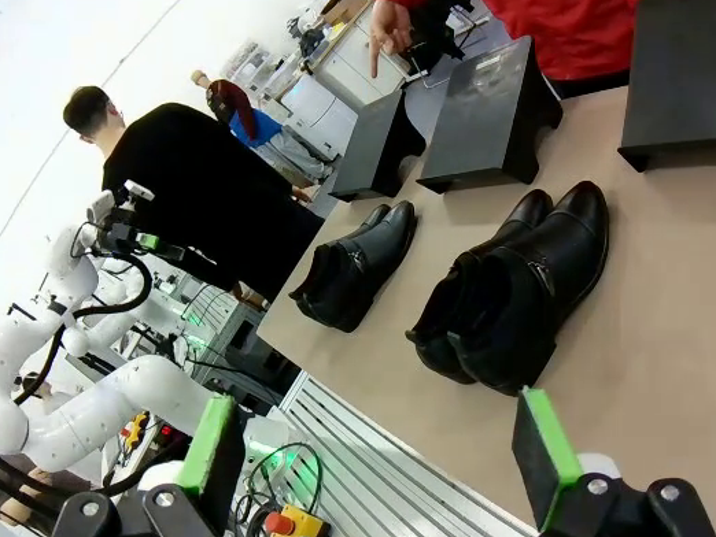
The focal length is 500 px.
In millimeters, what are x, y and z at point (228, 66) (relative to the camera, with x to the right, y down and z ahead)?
(-1282, -2001, 4532)

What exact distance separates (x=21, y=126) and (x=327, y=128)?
3019 millimetres

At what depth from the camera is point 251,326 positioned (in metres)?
2.20

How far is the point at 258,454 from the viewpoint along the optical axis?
3.294 ft

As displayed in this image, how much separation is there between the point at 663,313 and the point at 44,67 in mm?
5238

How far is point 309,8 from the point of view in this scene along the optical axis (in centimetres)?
447.0

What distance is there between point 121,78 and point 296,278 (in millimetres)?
4124

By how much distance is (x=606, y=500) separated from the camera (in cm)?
10.4

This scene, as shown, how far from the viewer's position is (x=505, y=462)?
17.96 inches

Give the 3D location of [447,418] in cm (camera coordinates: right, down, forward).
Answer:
(10.5, 17.6, 56.0)

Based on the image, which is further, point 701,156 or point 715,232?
point 701,156

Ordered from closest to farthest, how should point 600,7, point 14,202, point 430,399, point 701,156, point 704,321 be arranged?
point 704,321
point 701,156
point 430,399
point 600,7
point 14,202

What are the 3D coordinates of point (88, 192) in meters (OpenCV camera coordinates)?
(-2.597, -0.736, 4.276)

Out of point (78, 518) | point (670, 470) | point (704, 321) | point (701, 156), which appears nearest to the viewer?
point (78, 518)

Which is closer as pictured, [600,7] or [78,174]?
[600,7]

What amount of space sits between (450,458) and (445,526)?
0.18 meters

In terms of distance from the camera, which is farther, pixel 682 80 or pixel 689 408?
pixel 682 80

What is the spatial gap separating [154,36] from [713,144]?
16.419 feet

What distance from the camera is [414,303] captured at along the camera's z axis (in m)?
0.76

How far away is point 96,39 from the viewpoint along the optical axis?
404.4 centimetres

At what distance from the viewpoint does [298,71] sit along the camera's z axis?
13.381 feet

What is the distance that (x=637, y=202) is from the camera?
50.8 cm

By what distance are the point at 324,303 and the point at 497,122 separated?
0.41m
